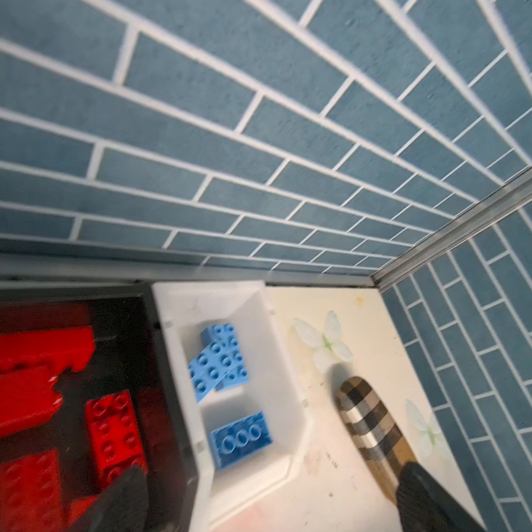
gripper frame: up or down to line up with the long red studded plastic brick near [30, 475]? Shift down.
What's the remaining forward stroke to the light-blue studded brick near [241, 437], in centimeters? About 15.5 cm along the axis.
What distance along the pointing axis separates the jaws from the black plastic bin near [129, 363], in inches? Around 6.1 in to go.
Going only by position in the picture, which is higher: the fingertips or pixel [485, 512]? In the picture, the fingertips appear higher than pixel [485, 512].
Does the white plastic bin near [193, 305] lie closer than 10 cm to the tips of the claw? no
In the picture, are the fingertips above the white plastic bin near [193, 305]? No.
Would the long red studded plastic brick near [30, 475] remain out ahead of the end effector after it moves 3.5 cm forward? yes
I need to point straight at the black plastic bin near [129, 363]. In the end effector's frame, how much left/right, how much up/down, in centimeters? To line the gripper up with the black plastic bin near [129, 363] in its own frame, it should move 12.0 cm to the left and 9.2 cm down.
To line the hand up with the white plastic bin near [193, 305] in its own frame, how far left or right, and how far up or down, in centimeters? The sideways and vertical offset from the gripper's axis to the white plastic bin near [193, 305] is 7.5 cm to the left and 6.9 cm down.
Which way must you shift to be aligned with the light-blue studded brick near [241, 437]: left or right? Left, judging by the image.
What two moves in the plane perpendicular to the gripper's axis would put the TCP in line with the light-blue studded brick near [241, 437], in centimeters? Go 2.9 cm to the left and 17.7 cm down.
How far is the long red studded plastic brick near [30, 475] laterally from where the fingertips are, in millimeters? Maybe 158 mm to the left.
